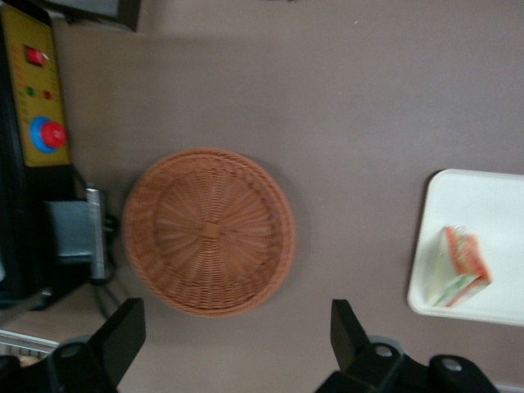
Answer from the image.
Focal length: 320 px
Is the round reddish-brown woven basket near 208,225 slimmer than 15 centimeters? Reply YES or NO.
NO
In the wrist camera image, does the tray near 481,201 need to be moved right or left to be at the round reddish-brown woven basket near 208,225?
left
